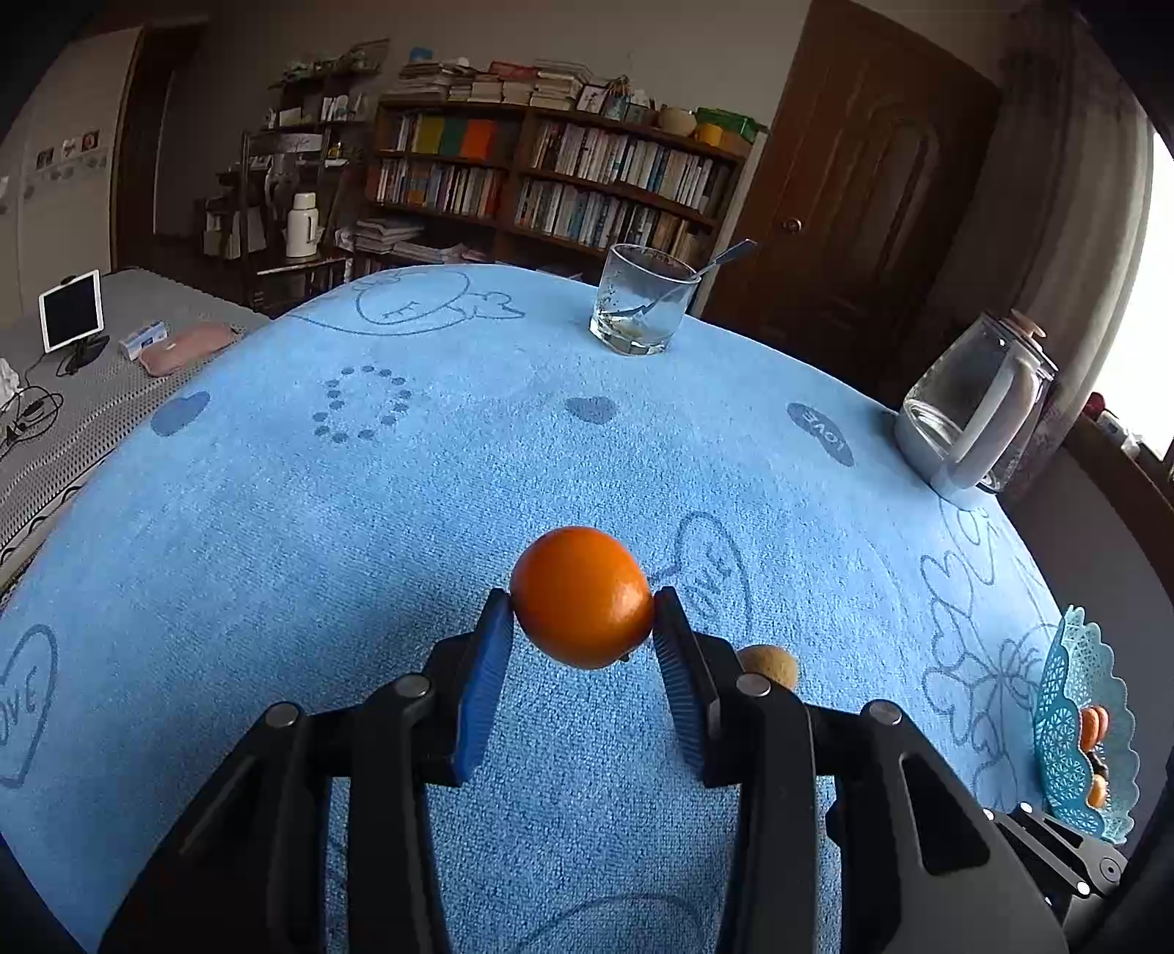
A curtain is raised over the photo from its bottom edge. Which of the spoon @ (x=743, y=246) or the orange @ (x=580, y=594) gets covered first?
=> the orange
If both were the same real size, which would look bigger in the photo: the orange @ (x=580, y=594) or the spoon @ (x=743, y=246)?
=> the orange
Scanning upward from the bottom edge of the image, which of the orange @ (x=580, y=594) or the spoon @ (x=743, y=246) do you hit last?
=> the spoon
